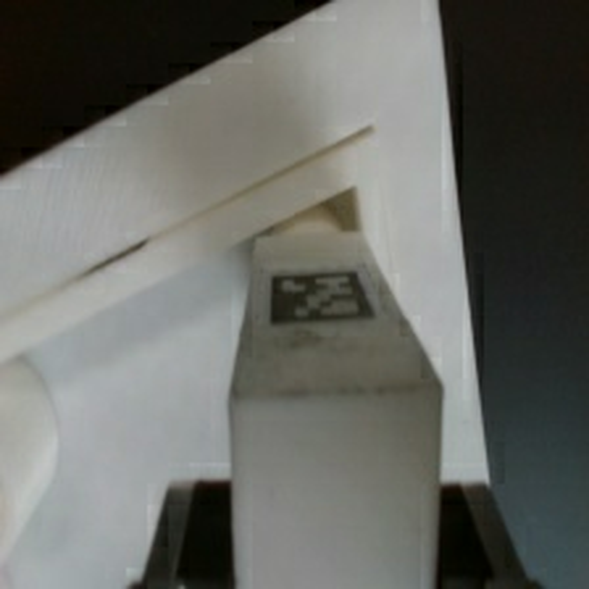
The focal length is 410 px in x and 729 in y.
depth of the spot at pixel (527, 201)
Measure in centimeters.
It's 14.3 centimeters away.
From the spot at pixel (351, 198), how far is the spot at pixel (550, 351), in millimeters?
Around 89 millimeters.
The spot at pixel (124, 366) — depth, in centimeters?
Close to 15.0 centimeters.
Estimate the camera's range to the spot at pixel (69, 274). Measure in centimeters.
Its depth is about 11.9 centimeters.
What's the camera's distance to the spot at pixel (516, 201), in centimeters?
I'd estimate 14.3 centimeters.
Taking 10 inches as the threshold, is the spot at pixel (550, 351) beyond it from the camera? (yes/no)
No.
